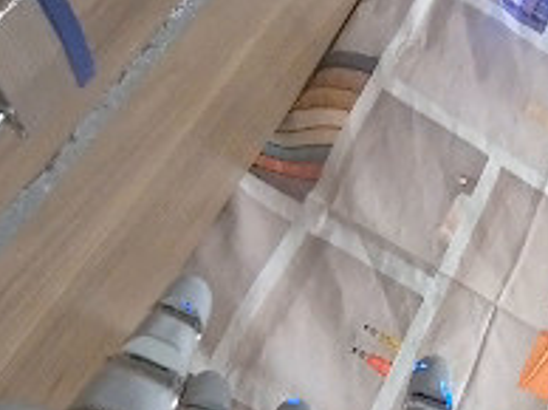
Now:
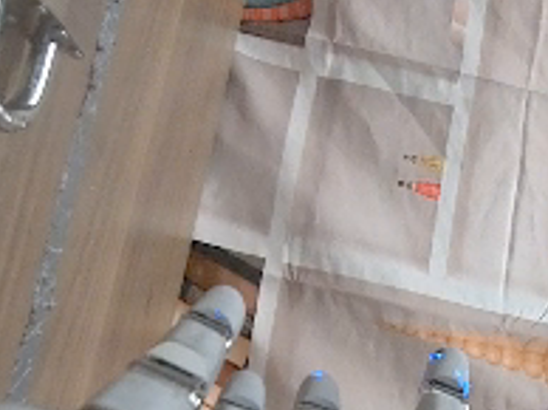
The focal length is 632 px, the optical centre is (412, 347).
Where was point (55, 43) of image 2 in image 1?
[1, 116]
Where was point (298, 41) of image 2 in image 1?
[298, 196]
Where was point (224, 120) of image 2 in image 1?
[207, 240]
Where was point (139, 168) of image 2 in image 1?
[87, 254]
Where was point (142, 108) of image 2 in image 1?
[109, 203]
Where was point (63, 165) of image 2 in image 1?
out of view
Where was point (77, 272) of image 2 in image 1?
out of view
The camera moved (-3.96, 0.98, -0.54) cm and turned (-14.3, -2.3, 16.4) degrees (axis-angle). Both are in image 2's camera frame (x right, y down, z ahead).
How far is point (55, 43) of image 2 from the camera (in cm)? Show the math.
Same point in image 1: (1, 116)
Lens distortion: small, but non-square pixels can throw off triangulation
Estimated depth ~ 22.3 cm
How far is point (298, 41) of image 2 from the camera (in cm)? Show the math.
Same point in image 1: (298, 196)
Lens distortion: small, but non-square pixels can throw off triangulation
Estimated depth ~ 59.7 cm
